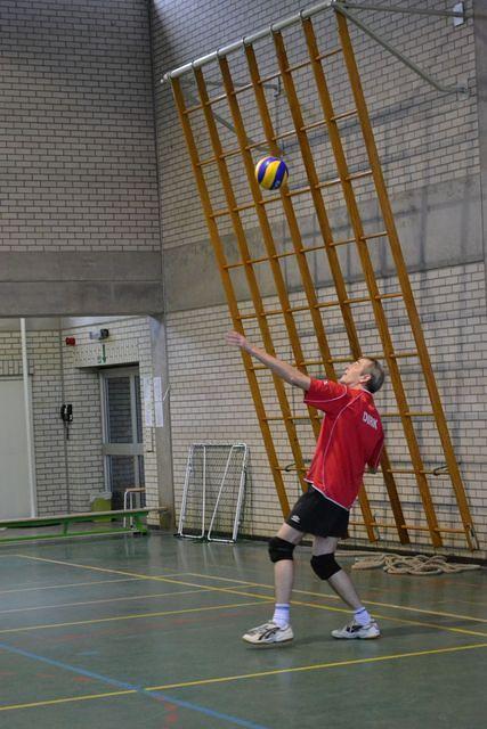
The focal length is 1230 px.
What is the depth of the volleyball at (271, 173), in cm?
1077.3
